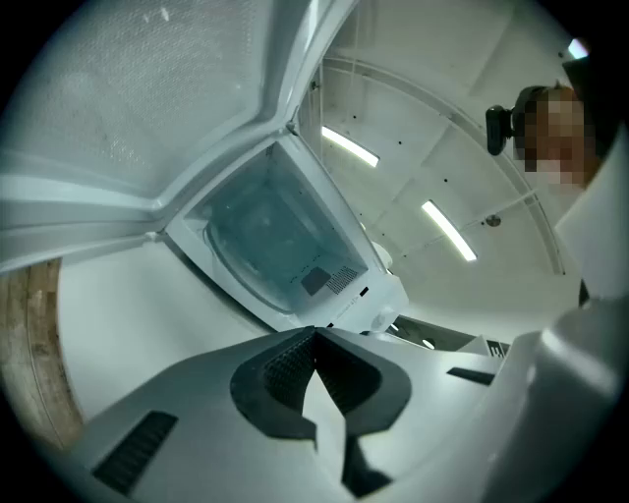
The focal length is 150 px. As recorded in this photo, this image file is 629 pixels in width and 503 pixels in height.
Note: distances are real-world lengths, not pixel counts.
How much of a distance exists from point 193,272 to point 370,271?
30.6 cm

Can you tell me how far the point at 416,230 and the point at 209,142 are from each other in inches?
160.28

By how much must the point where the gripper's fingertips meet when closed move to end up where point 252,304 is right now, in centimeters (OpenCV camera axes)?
(-10.4, 2.6, 9.7)

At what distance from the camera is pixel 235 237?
39.9cm

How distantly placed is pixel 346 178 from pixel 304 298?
406.4 centimetres

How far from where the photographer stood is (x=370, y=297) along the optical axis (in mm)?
287

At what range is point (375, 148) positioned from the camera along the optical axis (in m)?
2.55

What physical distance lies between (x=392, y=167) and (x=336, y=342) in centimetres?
347.9

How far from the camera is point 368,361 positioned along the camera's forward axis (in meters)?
0.06

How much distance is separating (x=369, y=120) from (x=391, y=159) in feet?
2.89

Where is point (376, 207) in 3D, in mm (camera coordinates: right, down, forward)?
(1648, -1179, 3738)

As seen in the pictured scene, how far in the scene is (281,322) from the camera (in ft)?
0.76

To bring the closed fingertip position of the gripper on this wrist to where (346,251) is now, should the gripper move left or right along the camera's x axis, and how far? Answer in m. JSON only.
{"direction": "right", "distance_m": 0.060}

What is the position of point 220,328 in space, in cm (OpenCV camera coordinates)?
(-11.7, 9.5, 15.2)

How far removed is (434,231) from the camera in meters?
2.80

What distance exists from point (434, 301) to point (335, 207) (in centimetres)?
516.9

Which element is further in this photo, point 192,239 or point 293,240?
point 293,240

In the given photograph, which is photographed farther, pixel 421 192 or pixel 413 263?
pixel 413 263

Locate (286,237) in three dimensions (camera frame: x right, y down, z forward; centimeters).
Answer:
(-9.3, -4.6, 46.8)

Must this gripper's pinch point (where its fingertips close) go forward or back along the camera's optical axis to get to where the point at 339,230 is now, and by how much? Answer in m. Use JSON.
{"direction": "forward", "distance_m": 0.150}

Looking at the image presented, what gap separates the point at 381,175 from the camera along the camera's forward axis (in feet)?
9.66

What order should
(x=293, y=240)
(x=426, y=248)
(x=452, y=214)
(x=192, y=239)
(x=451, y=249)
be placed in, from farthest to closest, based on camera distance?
1. (x=426, y=248)
2. (x=451, y=249)
3. (x=452, y=214)
4. (x=293, y=240)
5. (x=192, y=239)

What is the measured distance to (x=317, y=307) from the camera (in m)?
0.29

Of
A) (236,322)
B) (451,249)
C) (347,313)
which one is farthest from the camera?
(451,249)

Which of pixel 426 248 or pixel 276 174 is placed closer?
pixel 276 174

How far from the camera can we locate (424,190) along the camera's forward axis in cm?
245.1

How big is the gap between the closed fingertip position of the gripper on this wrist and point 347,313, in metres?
0.20
